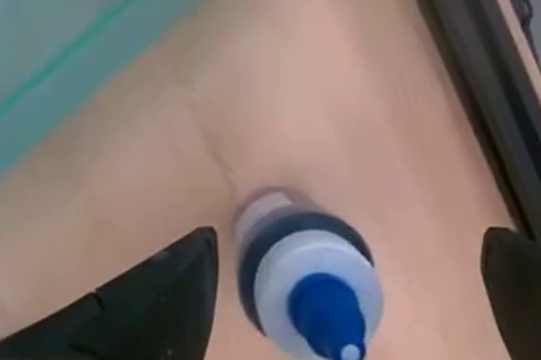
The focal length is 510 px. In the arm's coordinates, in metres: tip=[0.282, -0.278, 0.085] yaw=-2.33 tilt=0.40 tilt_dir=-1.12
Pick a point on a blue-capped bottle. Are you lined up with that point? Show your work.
Blue-capped bottle: at (311, 295)
Spot straight below the gripper: (341, 258)
Error right in the image ~ -0.009 m
Error up in the image ~ -0.005 m
Image right, in the arm's axes = (cos(yaw), sin(yaw)) = (cos(-2.33), sin(-2.33)) = (-0.688, -0.725)
Image up, in the arm's axes = (-sin(yaw), cos(yaw)) = (0.725, -0.688)
Move = error right * image right + error up * image up = -0.009 * (-0.688, -0.725) + (-0.005) * (0.725, -0.688) = (0.003, 0.010) m
New position = tip + move = (0.282, -0.278) + (0.003, 0.010) = (0.285, -0.268) m
Distance to move = sqrt(0.003**2 + 0.010**2) = 0.010 m
Lined up (within 0.02 m)? 0.010 < 0.02, so yes
